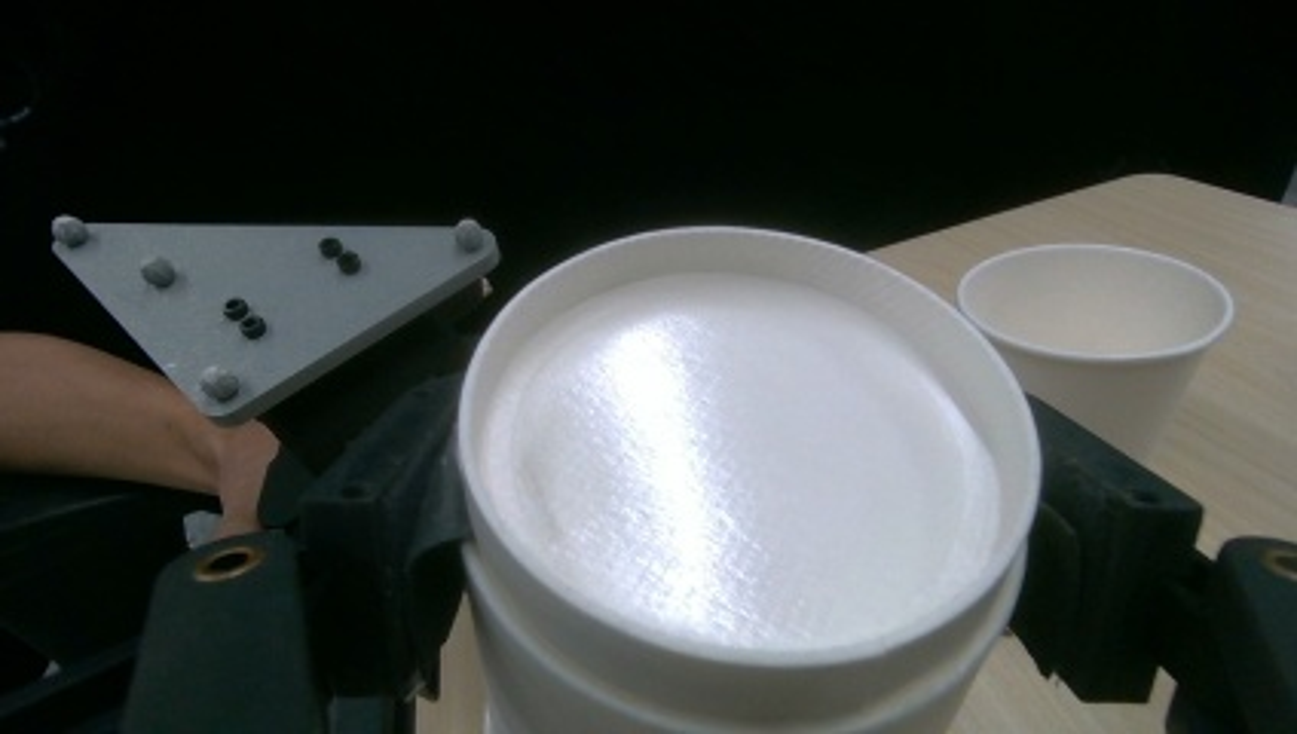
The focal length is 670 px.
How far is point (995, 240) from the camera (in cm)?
48.9
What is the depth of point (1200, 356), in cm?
21.9
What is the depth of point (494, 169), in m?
0.728
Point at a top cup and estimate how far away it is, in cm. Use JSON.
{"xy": [750, 460], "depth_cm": 7.7}
